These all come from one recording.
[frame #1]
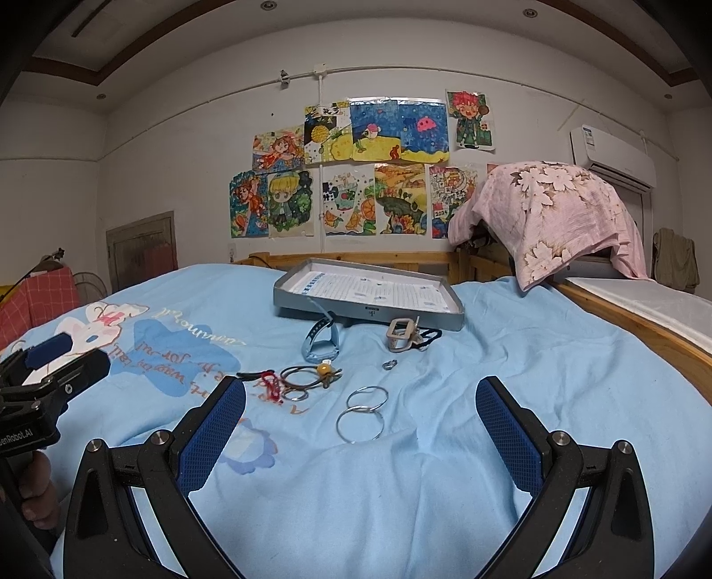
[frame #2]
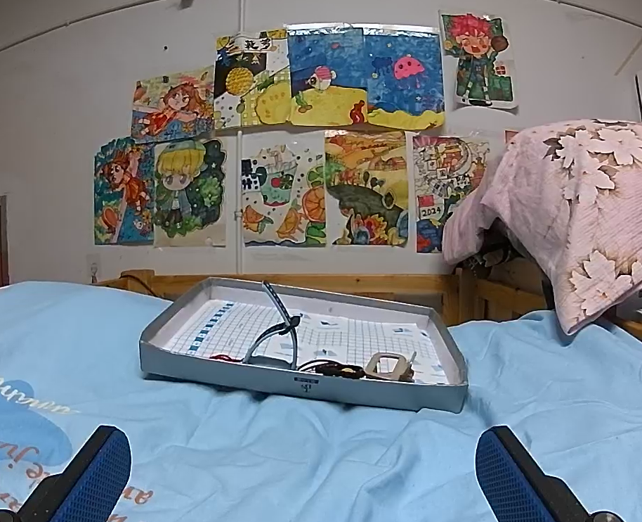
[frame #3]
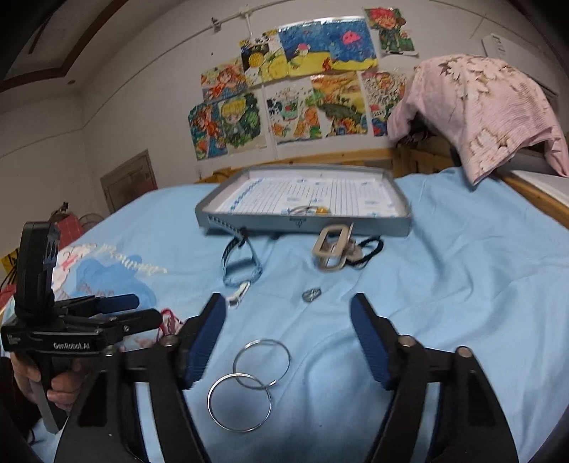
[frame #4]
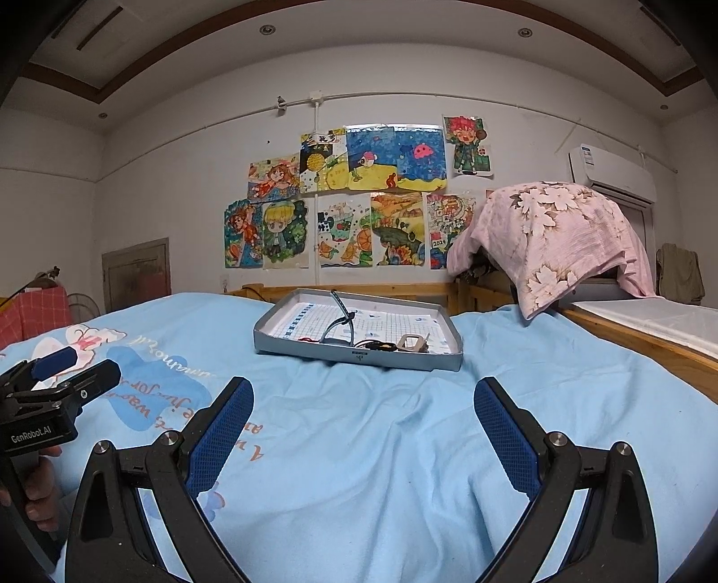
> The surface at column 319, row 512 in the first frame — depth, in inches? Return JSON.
{"estimate_in": 5.6}
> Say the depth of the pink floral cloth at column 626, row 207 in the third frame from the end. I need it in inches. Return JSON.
{"estimate_in": 20.1}
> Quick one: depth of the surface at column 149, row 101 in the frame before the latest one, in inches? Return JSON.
{"estimate_in": 45.9}
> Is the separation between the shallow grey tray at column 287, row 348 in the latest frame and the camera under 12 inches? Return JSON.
{"estimate": false}
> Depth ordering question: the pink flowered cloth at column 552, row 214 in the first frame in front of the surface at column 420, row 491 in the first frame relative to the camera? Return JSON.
{"estimate": false}
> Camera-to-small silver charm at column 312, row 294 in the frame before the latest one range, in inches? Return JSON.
{"estimate_in": 8.4}
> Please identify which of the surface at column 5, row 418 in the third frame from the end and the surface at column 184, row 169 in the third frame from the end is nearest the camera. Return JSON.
{"estimate": "surface at column 5, row 418 in the third frame from the end"}
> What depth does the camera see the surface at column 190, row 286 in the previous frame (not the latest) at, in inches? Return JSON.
{"estimate_in": 10.8}
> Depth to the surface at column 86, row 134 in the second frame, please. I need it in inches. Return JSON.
{"estimate_in": 54.5}
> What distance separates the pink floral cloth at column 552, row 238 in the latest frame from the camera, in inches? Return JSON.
{"estimate_in": 19.5}
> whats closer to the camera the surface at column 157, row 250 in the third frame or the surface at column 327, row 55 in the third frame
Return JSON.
{"estimate": "surface at column 157, row 250 in the third frame"}
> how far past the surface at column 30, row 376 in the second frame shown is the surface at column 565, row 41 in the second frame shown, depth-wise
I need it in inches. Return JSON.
{"estimate_in": 35.4}
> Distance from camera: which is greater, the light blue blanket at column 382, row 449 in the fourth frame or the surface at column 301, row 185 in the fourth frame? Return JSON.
{"estimate": "surface at column 301, row 185 in the fourth frame"}
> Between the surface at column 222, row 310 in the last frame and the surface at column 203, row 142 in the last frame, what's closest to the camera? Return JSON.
{"estimate": "surface at column 222, row 310 in the last frame"}
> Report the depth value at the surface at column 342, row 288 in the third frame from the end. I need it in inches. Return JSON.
{"estimate_in": 51.0}
